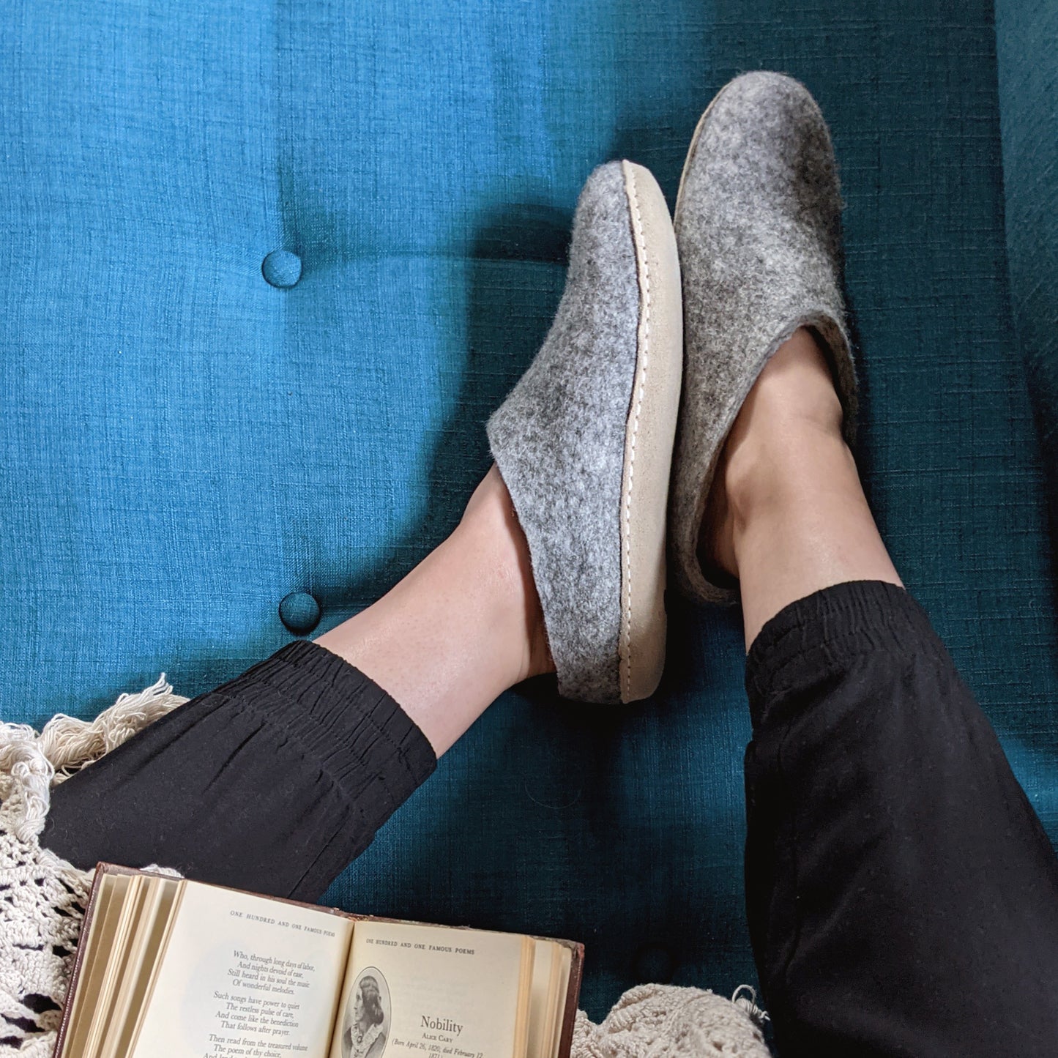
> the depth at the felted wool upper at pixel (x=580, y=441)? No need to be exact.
Roughly 700 millimeters from the viewpoint.
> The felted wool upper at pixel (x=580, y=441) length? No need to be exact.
Maybe 255 millimeters.
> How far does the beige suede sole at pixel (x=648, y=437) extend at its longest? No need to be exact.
around 255 millimeters
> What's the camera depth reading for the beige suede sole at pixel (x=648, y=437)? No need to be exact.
Looks like 704 millimeters.
